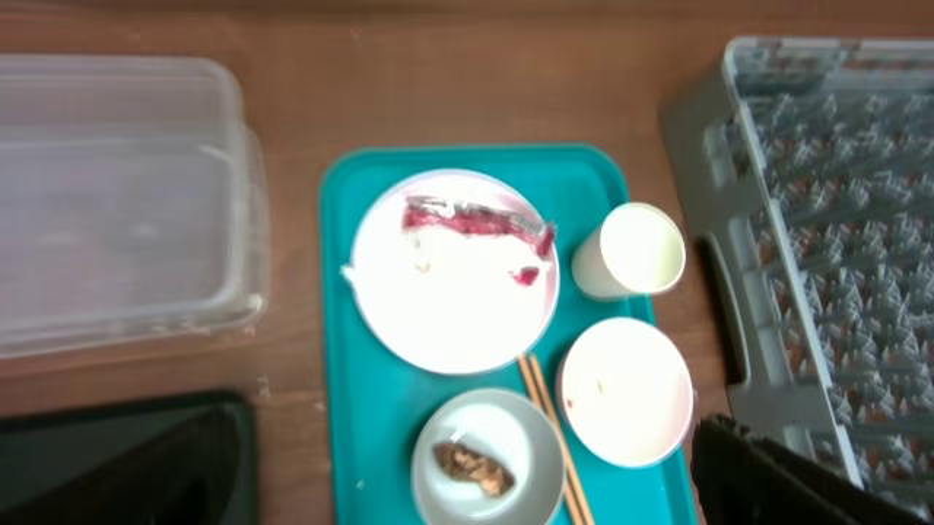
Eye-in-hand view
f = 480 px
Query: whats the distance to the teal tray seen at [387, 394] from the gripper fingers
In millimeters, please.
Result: 328
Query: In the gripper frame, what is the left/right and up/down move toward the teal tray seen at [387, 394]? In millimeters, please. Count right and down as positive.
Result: (-69, 207)
